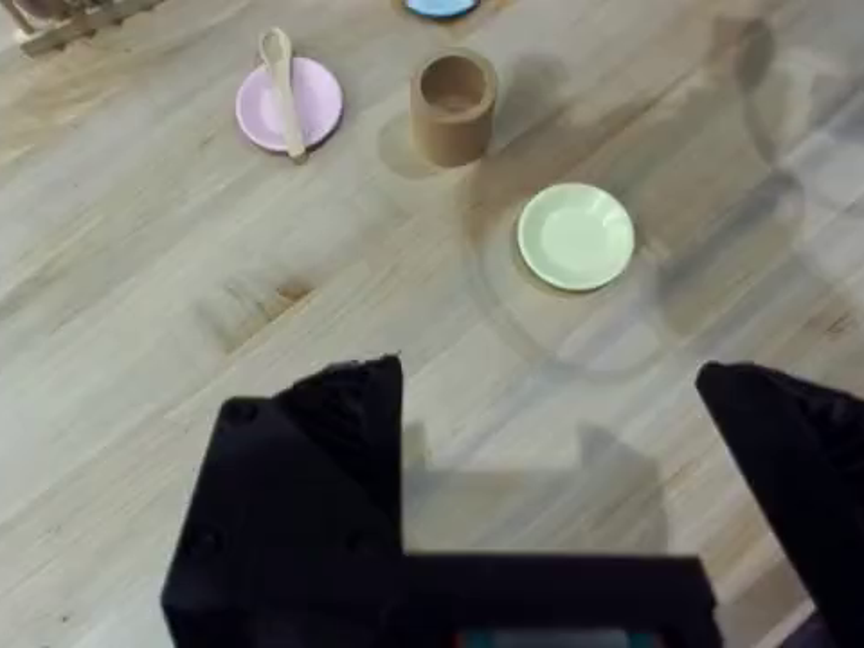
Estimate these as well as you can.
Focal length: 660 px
The brown cup-like container has a width of 5.7 centimetres.
Width-wise, the pale yellow-green plate comes in at 8.2 centimetres.
The real-world distance between the small wooden spoon at [287, 99] and the brown cup-like container at [452, 108] is approximately 12.5 centimetres.
